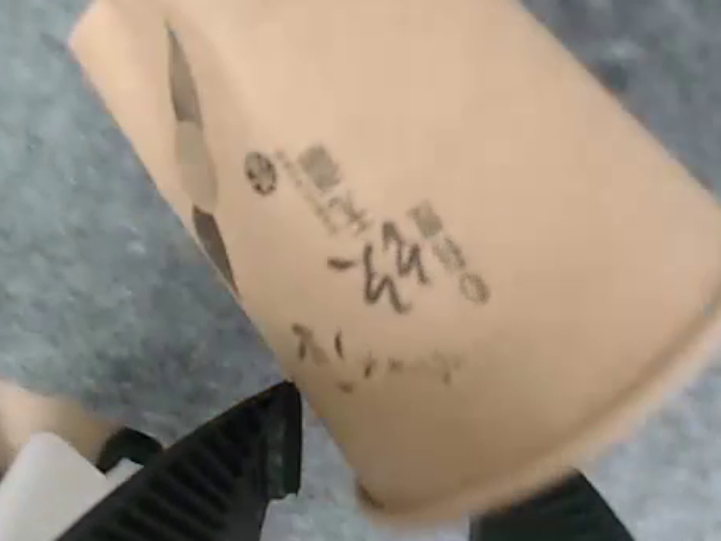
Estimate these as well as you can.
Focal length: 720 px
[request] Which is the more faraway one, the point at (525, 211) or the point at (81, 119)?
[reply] My answer is the point at (81, 119).
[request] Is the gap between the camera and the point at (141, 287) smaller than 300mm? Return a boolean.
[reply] True
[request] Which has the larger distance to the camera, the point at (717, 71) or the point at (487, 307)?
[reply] The point at (717, 71) is further away.
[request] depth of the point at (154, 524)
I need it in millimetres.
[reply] That's 94mm.
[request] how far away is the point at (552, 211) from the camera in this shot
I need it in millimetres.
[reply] Looks like 97mm.
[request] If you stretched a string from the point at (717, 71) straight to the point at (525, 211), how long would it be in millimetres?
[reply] Around 83mm.
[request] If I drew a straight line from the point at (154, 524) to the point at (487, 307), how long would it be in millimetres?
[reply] I'd say 53mm.
